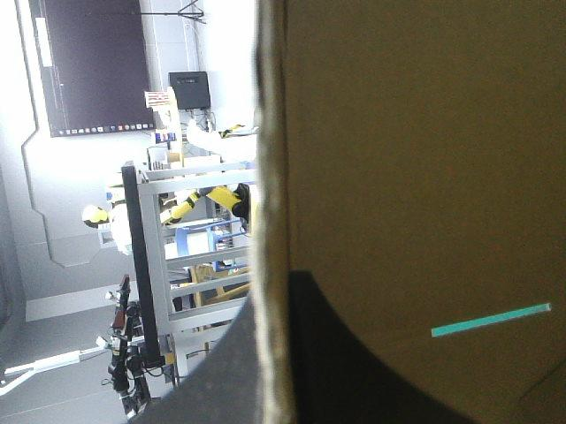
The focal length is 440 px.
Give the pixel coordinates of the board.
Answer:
[416, 159]

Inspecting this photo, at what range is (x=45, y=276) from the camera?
466.0 cm

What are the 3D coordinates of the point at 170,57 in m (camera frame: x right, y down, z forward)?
(-1.212, -1.471, 4.880)

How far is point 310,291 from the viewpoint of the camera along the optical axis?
102 mm

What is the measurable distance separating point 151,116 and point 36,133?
3.770 feet

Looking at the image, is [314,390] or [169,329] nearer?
[314,390]

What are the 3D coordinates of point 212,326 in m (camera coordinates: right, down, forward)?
(-0.270, 0.554, 1.776)

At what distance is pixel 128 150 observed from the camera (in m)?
4.841

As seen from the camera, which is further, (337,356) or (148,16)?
(148,16)

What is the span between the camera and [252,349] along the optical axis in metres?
0.080

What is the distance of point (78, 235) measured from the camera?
15.583 feet

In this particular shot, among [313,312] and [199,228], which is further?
[199,228]

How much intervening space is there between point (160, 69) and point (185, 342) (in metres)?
3.804

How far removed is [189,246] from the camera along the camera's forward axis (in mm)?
3966

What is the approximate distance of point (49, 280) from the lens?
466.8 centimetres

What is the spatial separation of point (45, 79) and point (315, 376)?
16.977 feet

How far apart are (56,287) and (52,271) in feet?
0.572

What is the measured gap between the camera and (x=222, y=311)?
1685mm
